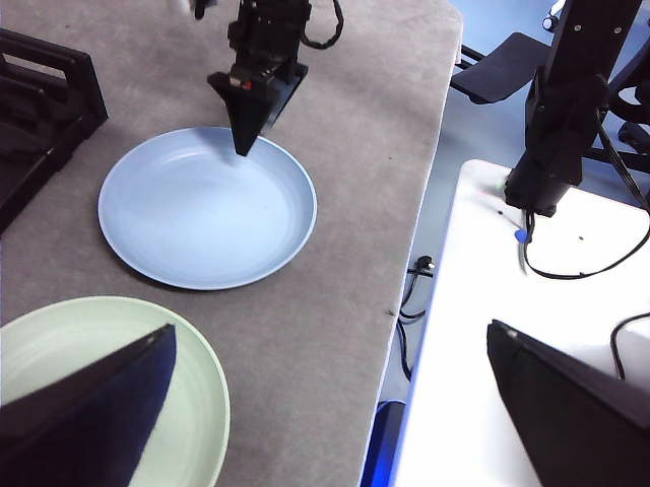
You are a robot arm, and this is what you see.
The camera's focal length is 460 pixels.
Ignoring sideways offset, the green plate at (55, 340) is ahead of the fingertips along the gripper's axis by 7.6in.
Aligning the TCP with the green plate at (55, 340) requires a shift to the left.
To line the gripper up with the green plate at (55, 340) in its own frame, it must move 4.8in down.
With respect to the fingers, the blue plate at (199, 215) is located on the left.
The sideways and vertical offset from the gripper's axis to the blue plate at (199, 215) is 5.2in left and 2.4in down.
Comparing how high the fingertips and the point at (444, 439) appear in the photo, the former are higher.
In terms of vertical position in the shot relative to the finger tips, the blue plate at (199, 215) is further up.
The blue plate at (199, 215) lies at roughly 17.9in from the camera.
